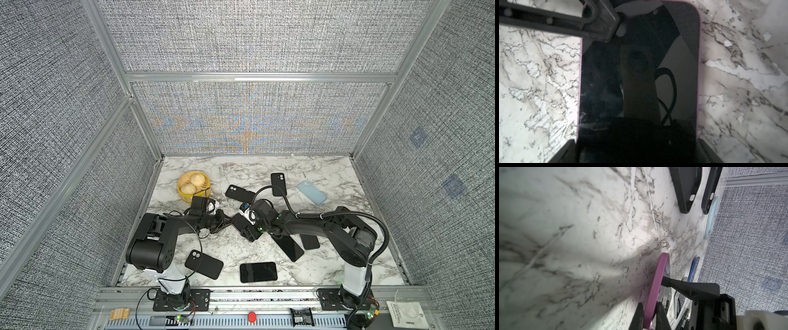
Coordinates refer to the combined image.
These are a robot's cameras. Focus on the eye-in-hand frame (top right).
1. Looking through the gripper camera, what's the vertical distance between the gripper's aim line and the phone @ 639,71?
up by 3.7 cm
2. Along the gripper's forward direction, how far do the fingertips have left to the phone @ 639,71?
approximately 2.5 cm
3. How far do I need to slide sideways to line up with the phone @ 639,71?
right by 0.3 cm
